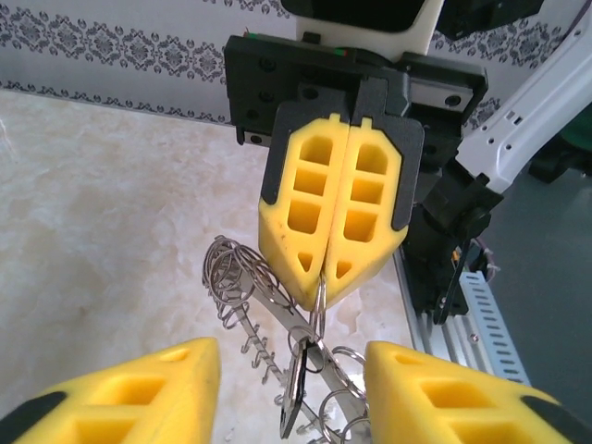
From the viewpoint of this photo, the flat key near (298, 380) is 0.122 metres away.
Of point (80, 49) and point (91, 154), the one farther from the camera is point (80, 49).
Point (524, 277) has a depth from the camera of 0.519 metres.
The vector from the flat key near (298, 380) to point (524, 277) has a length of 0.519 metres.
